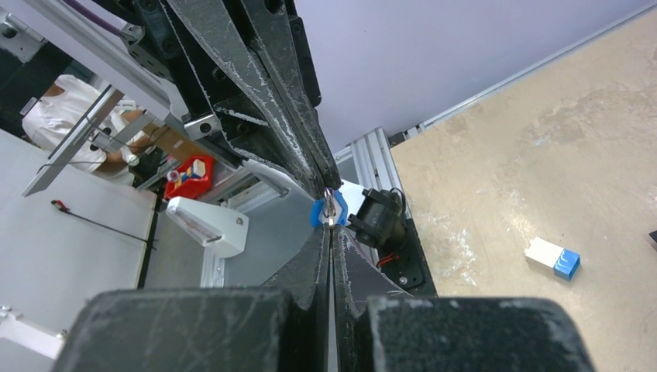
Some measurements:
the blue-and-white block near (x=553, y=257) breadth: 3.5 cm
